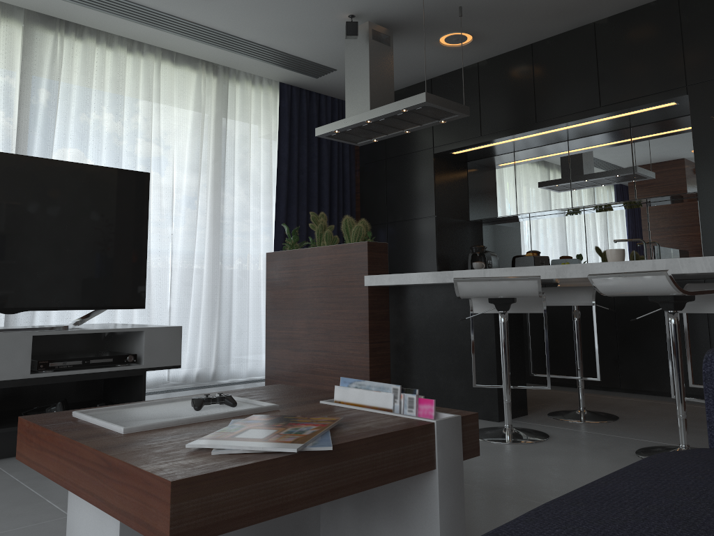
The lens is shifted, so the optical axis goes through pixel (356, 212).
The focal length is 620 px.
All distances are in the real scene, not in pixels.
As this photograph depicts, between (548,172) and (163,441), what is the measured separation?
4361 mm

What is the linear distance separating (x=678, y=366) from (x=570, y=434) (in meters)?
0.64

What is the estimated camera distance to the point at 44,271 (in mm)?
2812

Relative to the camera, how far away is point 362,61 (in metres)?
4.31

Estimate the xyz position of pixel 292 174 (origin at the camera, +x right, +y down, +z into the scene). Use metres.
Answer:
(-0.58, -0.34, 5.50)

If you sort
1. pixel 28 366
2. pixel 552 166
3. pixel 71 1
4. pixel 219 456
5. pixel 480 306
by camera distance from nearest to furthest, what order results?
pixel 219 456, pixel 28 366, pixel 480 306, pixel 71 1, pixel 552 166

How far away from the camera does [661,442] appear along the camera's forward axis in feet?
8.60

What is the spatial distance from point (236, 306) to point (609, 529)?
4.44 meters

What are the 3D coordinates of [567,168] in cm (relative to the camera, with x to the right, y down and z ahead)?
(169, -35, 492)

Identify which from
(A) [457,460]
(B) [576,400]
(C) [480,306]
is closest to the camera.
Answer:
(A) [457,460]

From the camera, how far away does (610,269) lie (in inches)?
100

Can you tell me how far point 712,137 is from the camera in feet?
12.2

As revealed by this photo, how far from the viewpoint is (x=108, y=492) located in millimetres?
1106

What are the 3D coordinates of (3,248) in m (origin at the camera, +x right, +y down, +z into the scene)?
(-1.55, 0.15, 2.70)

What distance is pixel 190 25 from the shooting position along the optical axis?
4.33m

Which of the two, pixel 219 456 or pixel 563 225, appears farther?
pixel 563 225

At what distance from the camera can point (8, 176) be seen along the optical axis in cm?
275

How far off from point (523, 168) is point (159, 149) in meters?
2.96

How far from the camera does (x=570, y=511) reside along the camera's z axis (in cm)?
90

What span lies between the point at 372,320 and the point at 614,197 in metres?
2.23

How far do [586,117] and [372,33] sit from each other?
162 centimetres

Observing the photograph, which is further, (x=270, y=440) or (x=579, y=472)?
(x=579, y=472)

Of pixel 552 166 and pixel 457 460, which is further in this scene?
pixel 552 166
